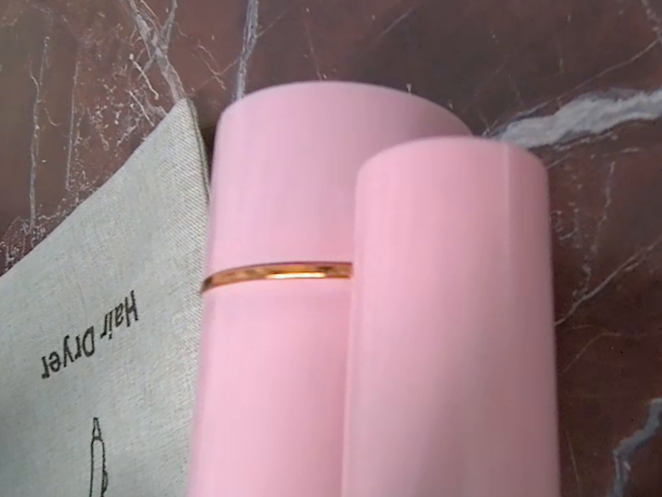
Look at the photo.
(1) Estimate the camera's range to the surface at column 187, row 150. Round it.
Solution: The depth of the surface at column 187, row 150 is 26 cm.
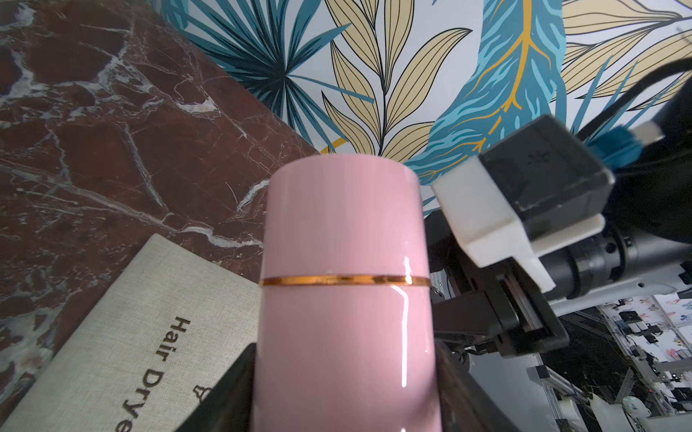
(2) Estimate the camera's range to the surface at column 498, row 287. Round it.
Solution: The depth of the surface at column 498, row 287 is 14 cm.
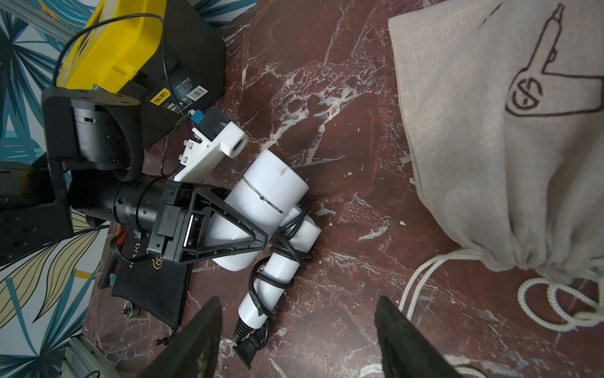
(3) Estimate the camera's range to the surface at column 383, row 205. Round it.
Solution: The depth of the surface at column 383, row 205 is 22 cm.
